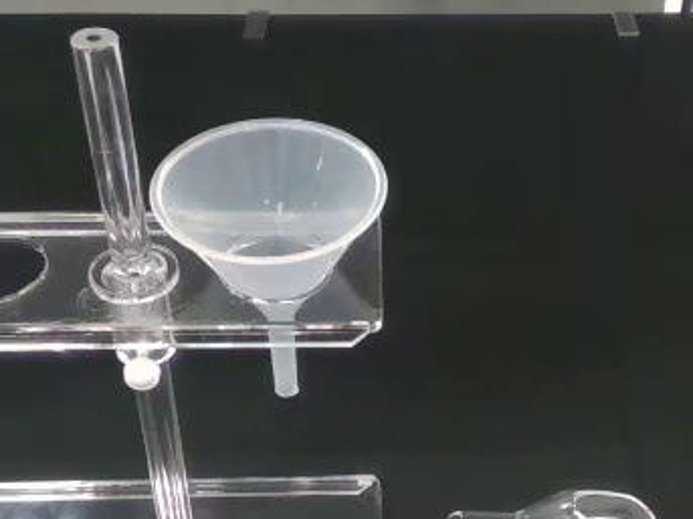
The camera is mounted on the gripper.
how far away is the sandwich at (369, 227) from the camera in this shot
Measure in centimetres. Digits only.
not in this picture
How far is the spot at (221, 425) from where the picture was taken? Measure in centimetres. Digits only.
68.5
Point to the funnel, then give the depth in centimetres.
(267, 209), 51.1cm
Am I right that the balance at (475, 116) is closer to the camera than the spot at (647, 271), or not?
not in view
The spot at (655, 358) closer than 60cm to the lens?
no
